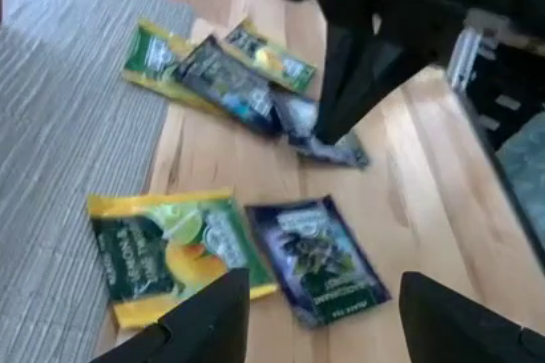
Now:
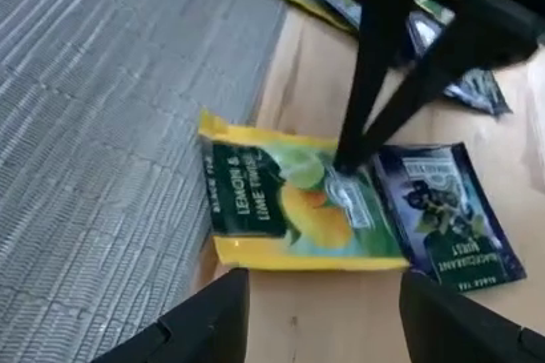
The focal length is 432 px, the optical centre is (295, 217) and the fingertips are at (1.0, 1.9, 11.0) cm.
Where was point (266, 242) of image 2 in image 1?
[156, 300]
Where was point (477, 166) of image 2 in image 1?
[345, 212]
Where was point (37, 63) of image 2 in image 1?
out of view
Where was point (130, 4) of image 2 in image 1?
[26, 116]
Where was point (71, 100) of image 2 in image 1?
out of view
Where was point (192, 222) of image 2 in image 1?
[93, 297]
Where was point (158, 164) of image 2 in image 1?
[59, 251]
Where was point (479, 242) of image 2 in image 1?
[348, 275]
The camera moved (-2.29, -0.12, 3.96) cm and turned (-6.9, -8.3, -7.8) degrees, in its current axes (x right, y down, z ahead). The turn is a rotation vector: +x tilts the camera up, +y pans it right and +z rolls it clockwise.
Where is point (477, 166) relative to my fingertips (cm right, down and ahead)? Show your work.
Match in image 1: (345, 212)
Lens distortion: small
Corrected for the turn = (345, 212) rotated by (6.9, 8.3, 7.8) degrees = (414, 170)
Parallax in x = 414 - 477 = -63 px
Pixels from centre = 414 - 295 = 119 px
Depth = (focal length × move right - pixels from centre × move ahead) / parallax = (432 × (-2.29) - 119 × 3.96) / (-63) = (-989.28 - 471.24) / (-63) = -1460.52 / (-63) = 23.2 cm
Right of the camera = (x - centre x) × depth / focal length = (477 - 295) × 23.2 / 432 = 9.8 cm
Down from the camera = (y - centre y) × depth / focal length = (166 - 217) × 23.2 / 432 = -2.7 cm
Offset = (right, down, depth) - fingertips = (9.8, -2.7, 23.2) - (1.0, 1.9, 11.0) = (8.8, -4.6, 12.2) cm
Would the fingertips close on that exact spot? no
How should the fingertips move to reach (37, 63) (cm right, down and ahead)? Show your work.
Match in image 1: out of view, so can't triangulate
Depth ≈ 14.7 cm
Right of the camera = (x - centre x) × depth / focal length = (37 - 295) × 14.7 / 432 = -8.8 cm
Down from the camera = (y - centre y) × depth / focal length = (63 - 217) × 14.7 / 432 = -5.2 cm
Offset = (right, down, depth) - fingertips = (-8.8, -5.2, 14.7) - (1.0, 1.9, 11.0) = (-9.8, -7.1, 3.7) cm
Would the fingertips close on that exact spot? no
